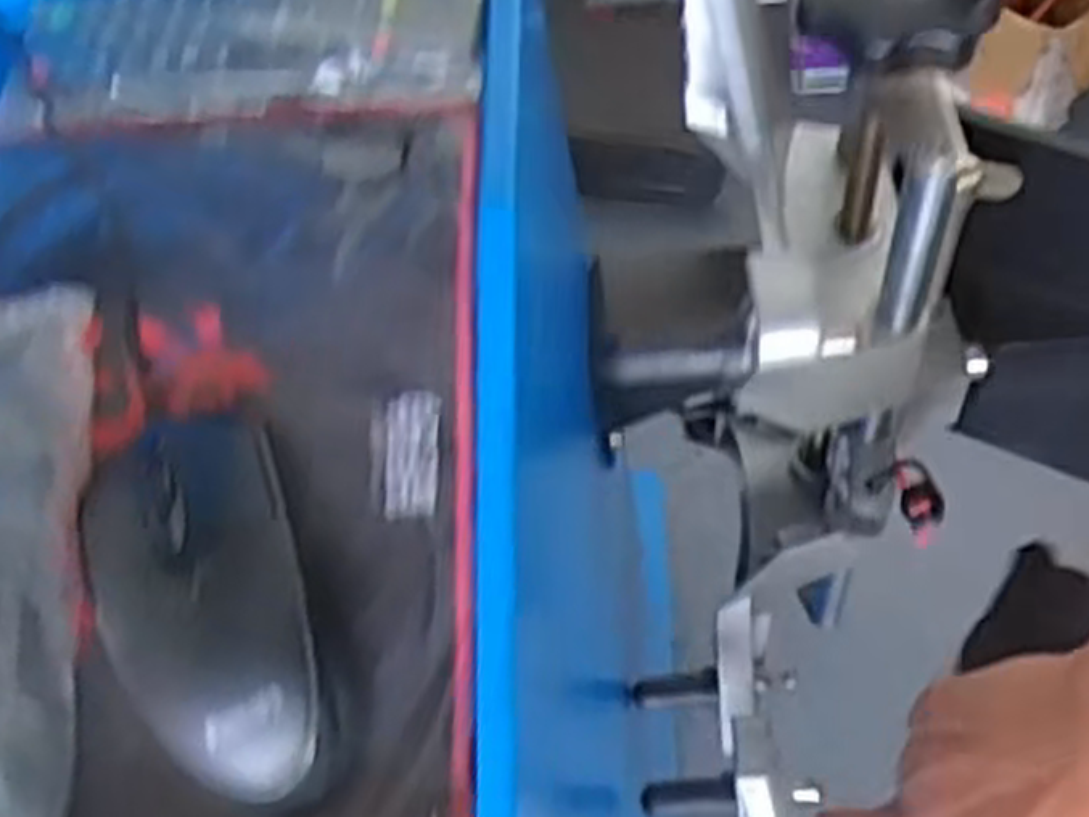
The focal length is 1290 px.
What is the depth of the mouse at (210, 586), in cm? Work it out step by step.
Edge pixels: (160, 421), (242, 804)
Actual span: about 10.8 cm
Apparent span = sqrt((242 - 160)^2 + (804 - 421)^2) = 392 px
Distance = focal length * actual span / apparent span = 1290 * 10.8 / 392 = 35.5 cm
